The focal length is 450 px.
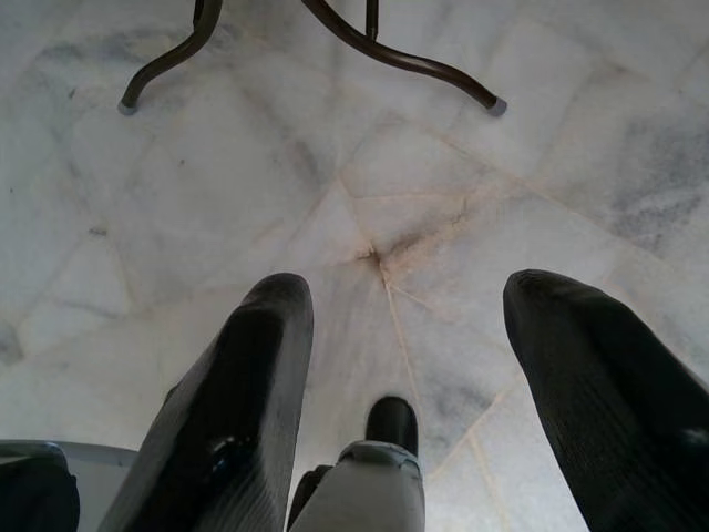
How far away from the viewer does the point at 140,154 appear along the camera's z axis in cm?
78.5

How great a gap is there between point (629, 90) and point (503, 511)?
0.663m

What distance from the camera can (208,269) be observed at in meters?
0.713

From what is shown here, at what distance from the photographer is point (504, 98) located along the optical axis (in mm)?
725

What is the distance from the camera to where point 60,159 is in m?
0.811

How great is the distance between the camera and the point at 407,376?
0.636m

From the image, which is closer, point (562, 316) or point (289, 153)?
point (562, 316)

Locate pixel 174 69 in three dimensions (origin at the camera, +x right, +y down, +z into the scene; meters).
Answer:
(-0.335, -0.357, 0.829)

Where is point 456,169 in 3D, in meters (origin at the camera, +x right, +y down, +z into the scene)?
(0.161, -0.145, 0.703)

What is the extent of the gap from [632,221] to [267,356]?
2.397 ft

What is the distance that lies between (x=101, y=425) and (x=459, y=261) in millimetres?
603

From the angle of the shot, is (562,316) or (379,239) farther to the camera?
(379,239)

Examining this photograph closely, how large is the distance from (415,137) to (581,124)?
0.260 metres

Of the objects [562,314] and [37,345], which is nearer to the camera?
[562,314]

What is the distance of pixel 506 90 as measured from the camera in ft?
2.386

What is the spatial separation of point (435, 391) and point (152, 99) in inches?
27.89

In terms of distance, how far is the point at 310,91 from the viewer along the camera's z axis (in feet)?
2.519

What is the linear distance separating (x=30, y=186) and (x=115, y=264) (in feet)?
0.804

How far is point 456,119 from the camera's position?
72.3 centimetres

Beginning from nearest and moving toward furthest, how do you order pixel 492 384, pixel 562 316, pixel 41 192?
pixel 562 316, pixel 492 384, pixel 41 192

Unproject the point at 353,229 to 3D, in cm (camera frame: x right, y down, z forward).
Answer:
(-0.1, -4.9, 69.8)

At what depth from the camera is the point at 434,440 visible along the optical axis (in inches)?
24.05

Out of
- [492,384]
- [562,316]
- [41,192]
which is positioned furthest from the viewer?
[41,192]
